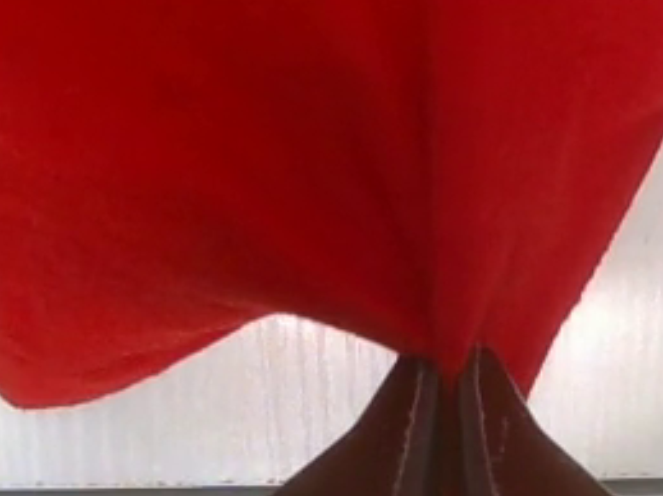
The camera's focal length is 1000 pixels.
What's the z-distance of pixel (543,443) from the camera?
Roughly 4.0 in

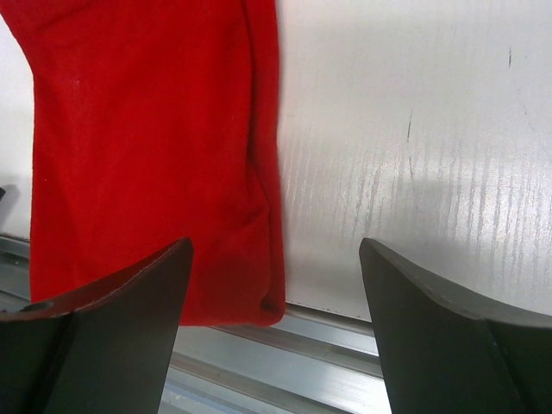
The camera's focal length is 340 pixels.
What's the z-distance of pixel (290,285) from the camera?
Roughly 6.7 in

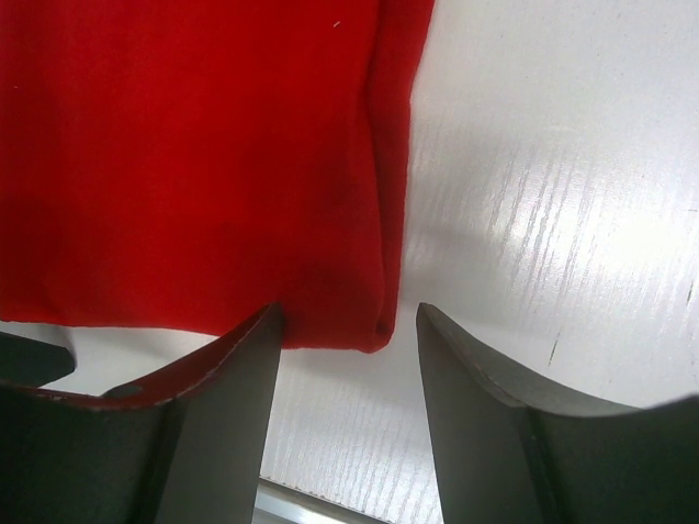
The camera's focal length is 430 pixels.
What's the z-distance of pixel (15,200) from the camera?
Roughly 7.3 in

